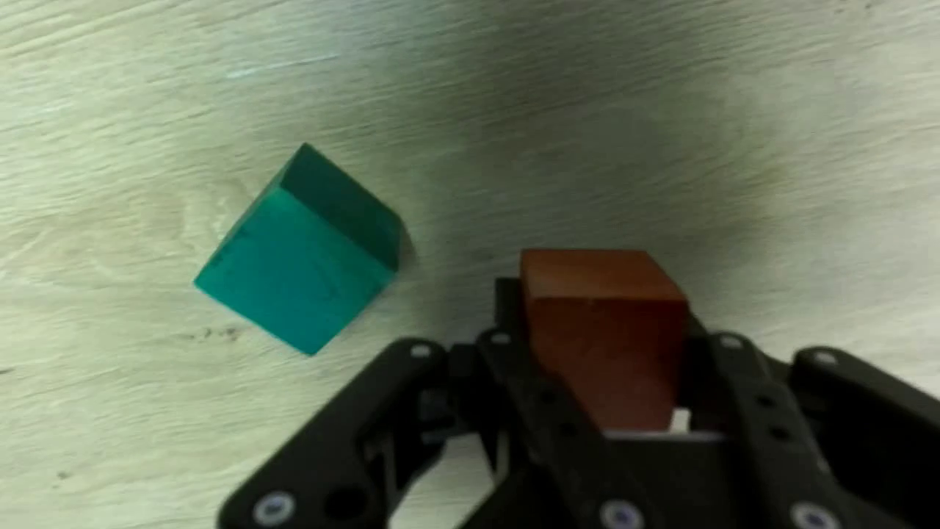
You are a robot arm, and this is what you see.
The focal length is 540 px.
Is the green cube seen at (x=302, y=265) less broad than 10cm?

Yes.

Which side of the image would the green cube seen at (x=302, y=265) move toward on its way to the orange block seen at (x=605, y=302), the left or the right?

right

